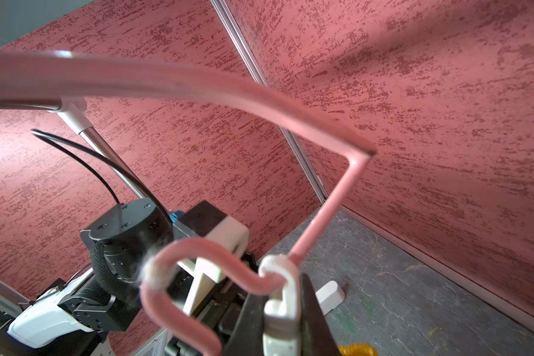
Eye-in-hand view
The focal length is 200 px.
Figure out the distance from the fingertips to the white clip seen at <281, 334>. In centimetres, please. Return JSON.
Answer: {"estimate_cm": 2.1}
